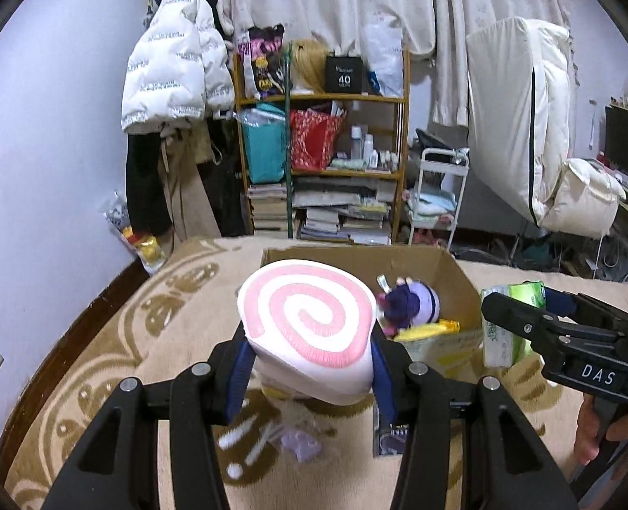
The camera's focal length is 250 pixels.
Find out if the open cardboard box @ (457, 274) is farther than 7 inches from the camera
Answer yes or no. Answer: yes
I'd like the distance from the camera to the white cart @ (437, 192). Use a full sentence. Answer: The picture puts the white cart @ (437, 192) at a depth of 38.5 inches.
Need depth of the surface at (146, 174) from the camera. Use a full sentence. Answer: The estimated depth of the surface at (146, 174) from the camera is 31.7 inches.
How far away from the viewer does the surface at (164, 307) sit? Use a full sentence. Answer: In camera coordinates, the surface at (164, 307) has a depth of 15.1 inches.
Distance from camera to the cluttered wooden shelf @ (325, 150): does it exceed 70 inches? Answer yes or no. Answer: no
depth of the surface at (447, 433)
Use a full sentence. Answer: The surface at (447, 433) has a depth from the camera of 1.9 inches.
